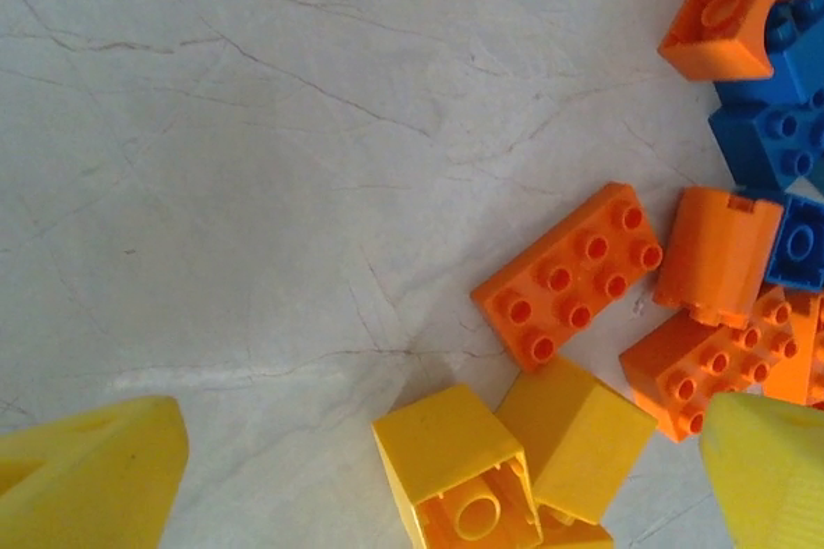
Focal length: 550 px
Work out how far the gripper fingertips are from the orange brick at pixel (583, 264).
About 3.8 inches straight-line.
